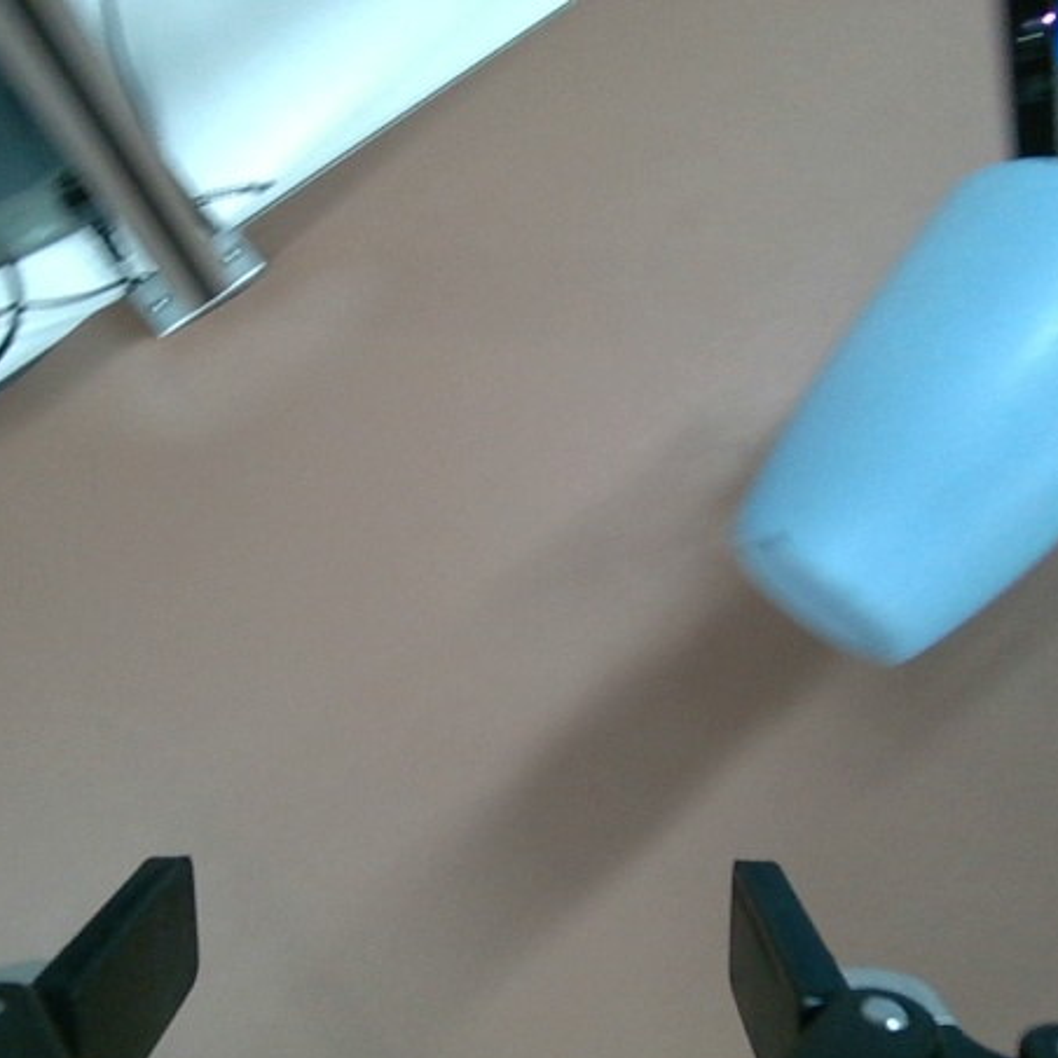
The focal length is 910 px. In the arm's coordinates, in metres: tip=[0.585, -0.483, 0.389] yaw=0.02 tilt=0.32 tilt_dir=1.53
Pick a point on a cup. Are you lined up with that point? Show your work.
Cup: pixel (995, 413)
Spot straight below the gripper: (494, 823)
Error right in the picture ≈ 0.112 m
Error up in the picture ≈ 0.097 m
Picture right, in the arm's axes = (cos(yaw), sin(yaw)) = (cos(0.02), sin(0.02)) = (1.000, 0.020)
Picture up, in the arm's axes = (-sin(yaw), cos(yaw)) = (-0.020, 1.000)
Move = error right × picture right + error up × picture up = 0.112 × (1.000, 0.020) + 0.097 × (-0.020, 1.000) = (0.110, 0.099) m
Goal = tip + move = (0.585, -0.483) + (0.110, 0.099) = (0.695, -0.384) m
Distance to move = √(0.110² + 0.099²) = 0.148 m
Lined up (within 0.02 m)? 0.148 ≥ 0.02, so no
